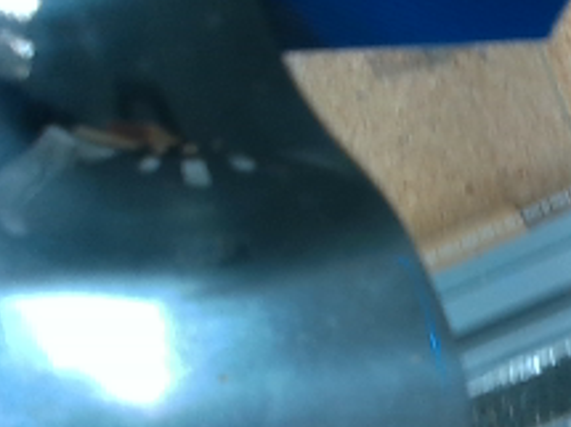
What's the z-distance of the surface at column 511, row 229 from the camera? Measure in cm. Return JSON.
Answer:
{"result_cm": 26.3}
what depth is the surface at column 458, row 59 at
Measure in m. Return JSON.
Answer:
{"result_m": 0.303}
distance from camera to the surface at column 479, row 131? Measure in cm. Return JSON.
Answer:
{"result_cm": 31.5}
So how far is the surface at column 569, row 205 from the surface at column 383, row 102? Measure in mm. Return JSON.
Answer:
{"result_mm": 85}
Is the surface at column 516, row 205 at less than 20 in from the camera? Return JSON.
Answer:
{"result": true}
